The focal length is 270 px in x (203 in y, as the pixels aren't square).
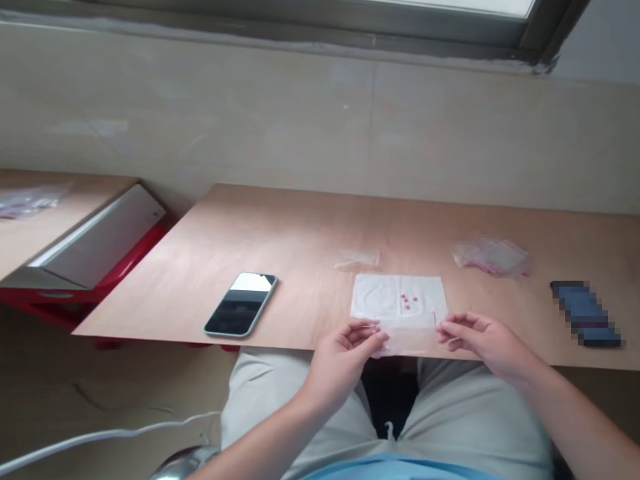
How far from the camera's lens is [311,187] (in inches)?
30.05

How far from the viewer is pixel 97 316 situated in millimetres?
542

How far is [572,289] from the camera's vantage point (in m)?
0.432

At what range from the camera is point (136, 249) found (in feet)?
2.792

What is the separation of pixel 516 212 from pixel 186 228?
2.637 feet

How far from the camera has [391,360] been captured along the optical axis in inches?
37.04

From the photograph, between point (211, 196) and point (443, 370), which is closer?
point (443, 370)

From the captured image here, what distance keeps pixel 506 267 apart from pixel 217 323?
0.557 meters

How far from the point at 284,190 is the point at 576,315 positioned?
761 mm

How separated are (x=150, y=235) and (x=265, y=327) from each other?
1.951 feet

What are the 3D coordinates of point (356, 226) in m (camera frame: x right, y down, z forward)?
(0.088, -0.043, 0.648)

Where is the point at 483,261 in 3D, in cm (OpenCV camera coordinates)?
(34.3, 6.0, 51.7)

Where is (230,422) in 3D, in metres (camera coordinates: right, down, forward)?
(-0.118, 0.329, 0.396)

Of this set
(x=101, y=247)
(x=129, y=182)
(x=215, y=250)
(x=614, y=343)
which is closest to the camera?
(x=614, y=343)

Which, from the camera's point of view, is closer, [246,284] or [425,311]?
[425,311]

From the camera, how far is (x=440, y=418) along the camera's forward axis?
13.91 inches

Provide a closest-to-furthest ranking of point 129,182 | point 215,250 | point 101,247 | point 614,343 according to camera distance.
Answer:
point 614,343, point 215,250, point 101,247, point 129,182

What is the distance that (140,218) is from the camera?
2.817 ft

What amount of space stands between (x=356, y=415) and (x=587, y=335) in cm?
42.9

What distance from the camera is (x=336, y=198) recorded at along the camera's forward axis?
0.740 m

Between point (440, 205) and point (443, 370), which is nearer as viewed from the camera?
point (443, 370)

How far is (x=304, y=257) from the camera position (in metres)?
0.595

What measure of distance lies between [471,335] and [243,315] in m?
0.364
